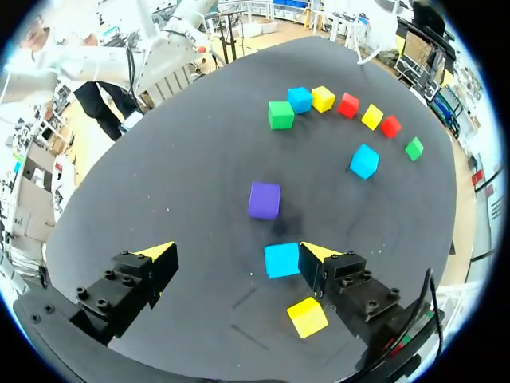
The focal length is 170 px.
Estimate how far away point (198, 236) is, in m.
0.180
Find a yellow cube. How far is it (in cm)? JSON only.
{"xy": [307, 315], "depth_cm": 11.3}
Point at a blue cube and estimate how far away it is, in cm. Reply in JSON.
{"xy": [363, 163], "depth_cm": 17.3}
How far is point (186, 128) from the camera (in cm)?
24.3
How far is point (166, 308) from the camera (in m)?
0.145
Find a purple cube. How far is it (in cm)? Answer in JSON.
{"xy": [264, 197], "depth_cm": 16.1}
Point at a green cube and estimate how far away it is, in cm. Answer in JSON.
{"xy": [280, 113], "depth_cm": 20.4}
